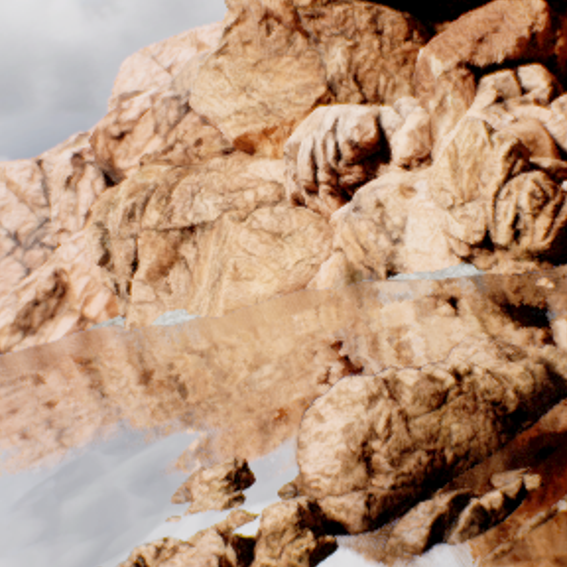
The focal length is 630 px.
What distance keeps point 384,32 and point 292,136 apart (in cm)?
1124

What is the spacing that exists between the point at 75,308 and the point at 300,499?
64223 mm

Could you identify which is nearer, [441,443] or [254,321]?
[441,443]

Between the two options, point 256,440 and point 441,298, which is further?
point 441,298

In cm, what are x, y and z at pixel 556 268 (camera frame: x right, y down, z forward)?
(1351, -79, 3145)

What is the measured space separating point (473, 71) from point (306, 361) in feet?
81.4

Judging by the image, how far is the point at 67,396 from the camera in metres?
37.4

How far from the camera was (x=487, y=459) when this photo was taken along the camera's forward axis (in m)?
15.1

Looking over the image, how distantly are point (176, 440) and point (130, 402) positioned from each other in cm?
846

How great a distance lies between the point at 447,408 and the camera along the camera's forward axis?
15.2 metres

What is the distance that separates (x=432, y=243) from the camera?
1602 inches

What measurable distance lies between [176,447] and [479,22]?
3589cm

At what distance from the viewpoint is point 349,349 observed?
28481 millimetres

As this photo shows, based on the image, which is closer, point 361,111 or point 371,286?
point 371,286

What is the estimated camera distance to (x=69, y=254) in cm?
7783

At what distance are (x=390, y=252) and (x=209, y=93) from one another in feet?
104

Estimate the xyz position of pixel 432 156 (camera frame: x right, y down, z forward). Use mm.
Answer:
(10123, -8765, 42924)

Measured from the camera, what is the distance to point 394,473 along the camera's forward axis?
13.9 meters

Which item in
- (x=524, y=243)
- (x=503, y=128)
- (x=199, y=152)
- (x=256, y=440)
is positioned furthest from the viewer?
(x=199, y=152)

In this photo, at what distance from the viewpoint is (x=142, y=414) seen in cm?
2840

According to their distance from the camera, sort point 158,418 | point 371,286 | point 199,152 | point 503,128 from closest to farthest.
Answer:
point 158,418 → point 503,128 → point 371,286 → point 199,152

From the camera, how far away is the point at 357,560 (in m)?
12.7

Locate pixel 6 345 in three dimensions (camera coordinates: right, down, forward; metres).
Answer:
(-32.44, 7.12, 73.68)
